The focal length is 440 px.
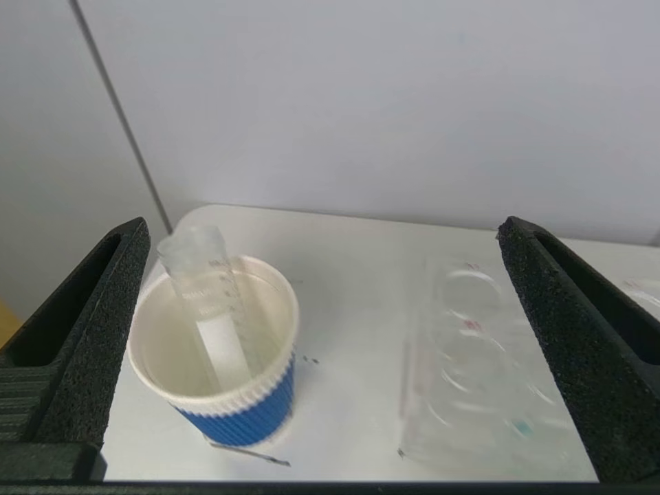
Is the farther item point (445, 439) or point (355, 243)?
point (355, 243)

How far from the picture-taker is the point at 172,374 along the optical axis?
21.8 cm

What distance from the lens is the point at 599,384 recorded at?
0.272 feet

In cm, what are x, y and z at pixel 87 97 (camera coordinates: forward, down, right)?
(35.3, -12.6, -20.4)

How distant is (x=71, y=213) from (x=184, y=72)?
0.28 m

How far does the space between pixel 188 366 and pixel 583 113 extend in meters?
0.28

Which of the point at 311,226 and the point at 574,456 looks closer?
the point at 574,456

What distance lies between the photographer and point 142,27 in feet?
0.96

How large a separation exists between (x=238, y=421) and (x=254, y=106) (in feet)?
0.71

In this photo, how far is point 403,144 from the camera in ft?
1.06

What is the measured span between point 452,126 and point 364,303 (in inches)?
5.42

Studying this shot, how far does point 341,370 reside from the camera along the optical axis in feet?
0.98

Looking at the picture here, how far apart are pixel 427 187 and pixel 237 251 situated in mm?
160

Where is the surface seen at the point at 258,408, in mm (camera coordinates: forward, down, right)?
(212, 78, -35)

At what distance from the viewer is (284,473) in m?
0.26

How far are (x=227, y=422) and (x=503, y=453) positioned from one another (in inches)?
6.27

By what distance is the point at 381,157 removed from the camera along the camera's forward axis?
33.4 cm

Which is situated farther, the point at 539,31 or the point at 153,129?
the point at 153,129

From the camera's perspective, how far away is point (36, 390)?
0.06 metres

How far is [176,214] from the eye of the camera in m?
0.43

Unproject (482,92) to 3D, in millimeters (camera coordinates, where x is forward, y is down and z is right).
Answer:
(285, -97, 94)
